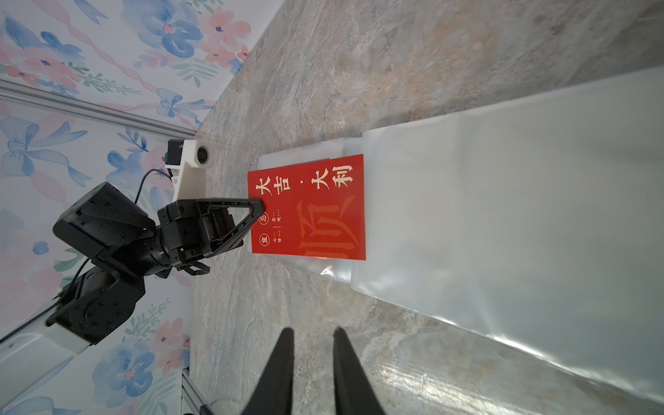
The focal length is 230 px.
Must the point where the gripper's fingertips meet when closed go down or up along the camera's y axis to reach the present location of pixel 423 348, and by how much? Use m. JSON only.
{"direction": "down", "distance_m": 0.061}

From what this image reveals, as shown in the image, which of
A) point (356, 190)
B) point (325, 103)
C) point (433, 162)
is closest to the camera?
point (433, 162)

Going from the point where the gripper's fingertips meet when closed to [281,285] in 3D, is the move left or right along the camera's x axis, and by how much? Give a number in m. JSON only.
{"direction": "left", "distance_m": 0.055}

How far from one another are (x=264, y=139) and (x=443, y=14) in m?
0.31

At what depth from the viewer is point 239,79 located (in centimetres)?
53.1

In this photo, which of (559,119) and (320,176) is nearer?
(559,119)

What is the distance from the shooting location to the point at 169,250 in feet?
0.84

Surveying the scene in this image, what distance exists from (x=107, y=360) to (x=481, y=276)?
0.88 metres

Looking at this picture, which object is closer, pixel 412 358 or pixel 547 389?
pixel 547 389

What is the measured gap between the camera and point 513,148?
0.15 meters

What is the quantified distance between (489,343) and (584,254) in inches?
3.15

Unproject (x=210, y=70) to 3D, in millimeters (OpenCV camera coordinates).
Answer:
(-264, -318, 576)

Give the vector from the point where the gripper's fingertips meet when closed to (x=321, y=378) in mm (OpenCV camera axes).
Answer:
(5, 142, 186)

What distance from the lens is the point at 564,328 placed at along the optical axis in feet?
0.43

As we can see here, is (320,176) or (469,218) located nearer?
(469,218)

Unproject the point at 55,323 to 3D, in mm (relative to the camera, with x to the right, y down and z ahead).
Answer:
(-293, 121, 260)

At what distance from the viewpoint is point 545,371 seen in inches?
5.66

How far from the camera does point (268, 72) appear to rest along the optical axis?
1.418ft

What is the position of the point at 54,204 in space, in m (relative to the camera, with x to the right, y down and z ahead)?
(-0.693, -0.007, 0.610)

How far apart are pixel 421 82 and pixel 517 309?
0.602 feet

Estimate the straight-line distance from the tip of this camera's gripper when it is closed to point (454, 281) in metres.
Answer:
0.12

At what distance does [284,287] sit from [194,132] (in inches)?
28.27

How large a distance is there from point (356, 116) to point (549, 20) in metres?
0.16

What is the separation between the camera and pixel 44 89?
0.60 m

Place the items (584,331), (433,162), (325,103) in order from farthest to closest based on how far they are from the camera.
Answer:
(325,103), (433,162), (584,331)

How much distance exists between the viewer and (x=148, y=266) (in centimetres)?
30.6

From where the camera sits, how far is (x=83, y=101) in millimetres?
657
